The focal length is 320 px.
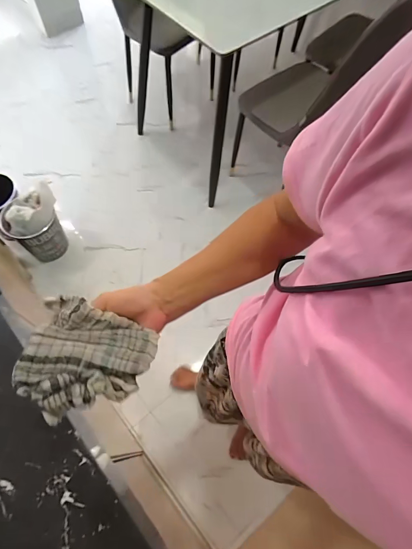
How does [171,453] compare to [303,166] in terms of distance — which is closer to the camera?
[303,166]

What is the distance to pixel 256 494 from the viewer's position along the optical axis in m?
1.041

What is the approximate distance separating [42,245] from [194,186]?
0.814 metres

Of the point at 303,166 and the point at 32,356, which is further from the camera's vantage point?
the point at 32,356

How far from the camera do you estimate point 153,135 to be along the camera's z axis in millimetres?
1825

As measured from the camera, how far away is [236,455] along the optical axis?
1113mm

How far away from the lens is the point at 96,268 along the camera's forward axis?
1.466 m

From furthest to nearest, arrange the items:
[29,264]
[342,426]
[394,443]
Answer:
[29,264]
[342,426]
[394,443]

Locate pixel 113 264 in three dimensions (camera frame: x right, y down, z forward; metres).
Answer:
(-0.433, -0.043, 1.477)

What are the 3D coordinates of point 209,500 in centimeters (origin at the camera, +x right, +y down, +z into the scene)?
(0.9, 77.7, 105.7)

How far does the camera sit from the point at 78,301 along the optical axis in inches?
15.00

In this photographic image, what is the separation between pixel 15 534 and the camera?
1.199 feet

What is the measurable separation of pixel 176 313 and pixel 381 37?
39.93 inches

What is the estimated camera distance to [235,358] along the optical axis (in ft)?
1.639

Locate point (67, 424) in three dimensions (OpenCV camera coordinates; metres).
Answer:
(-0.196, 0.211, 0.429)

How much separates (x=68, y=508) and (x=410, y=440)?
0.407 m

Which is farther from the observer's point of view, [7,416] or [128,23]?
[128,23]

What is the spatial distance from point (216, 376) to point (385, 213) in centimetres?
51.1

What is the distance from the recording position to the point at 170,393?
47.75 inches

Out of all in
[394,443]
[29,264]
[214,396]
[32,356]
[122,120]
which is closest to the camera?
[394,443]

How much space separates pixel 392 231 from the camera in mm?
185

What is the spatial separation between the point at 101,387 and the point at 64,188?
4.769 ft

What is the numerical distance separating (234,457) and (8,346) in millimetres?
931
